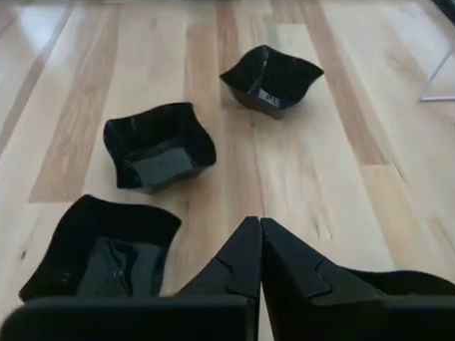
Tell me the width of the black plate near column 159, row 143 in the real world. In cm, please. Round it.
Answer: 9 cm
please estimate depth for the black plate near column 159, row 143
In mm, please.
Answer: 328 mm
